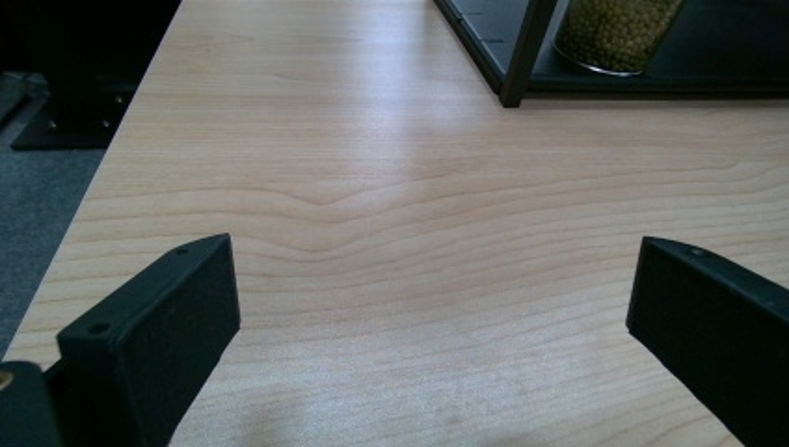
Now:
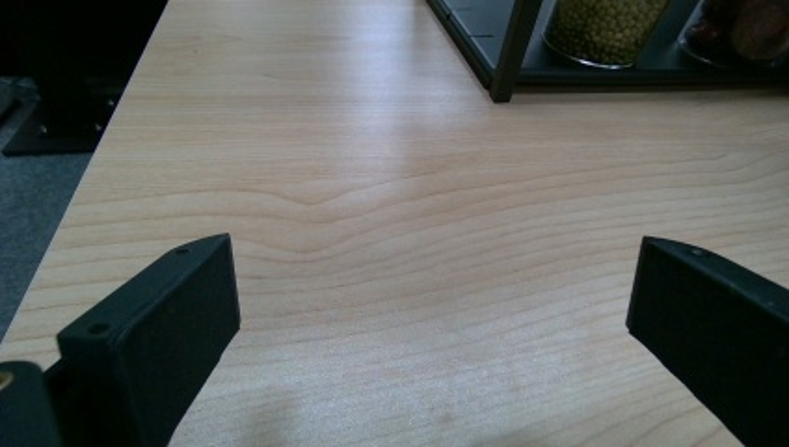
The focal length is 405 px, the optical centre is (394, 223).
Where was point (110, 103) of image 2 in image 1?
[119, 100]
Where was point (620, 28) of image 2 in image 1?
[631, 36]
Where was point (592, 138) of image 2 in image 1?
[601, 145]
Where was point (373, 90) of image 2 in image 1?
[383, 92]
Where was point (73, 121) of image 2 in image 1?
[81, 118]
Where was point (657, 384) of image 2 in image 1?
[665, 391]
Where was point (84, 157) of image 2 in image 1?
[93, 153]
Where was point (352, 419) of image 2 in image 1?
[360, 419]
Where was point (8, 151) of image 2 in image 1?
[16, 146]
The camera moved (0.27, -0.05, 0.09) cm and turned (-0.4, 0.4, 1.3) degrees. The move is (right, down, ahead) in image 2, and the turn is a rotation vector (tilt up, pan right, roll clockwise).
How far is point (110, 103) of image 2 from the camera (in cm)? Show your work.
Same point in image 1: (119, 100)
Lens distortion: small
With the camera's turn undone = (119, 100) rotated by (0.4, -0.4, -1.3) degrees = (111, 103)
Shift in x = 111 − 110 = 1 px, too small to triangulate
Depth by eye ≈ 121.2 cm
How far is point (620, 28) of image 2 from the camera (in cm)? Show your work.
Same point in image 1: (631, 36)
Lens distortion: small
With the camera's turn undone = (631, 36) rotated by (0.4, -0.4, -1.3) degrees = (624, 28)
Shift in x = 624 − 620 = 4 px, too small to triangulate
Depth by eye ≈ 23.8 cm
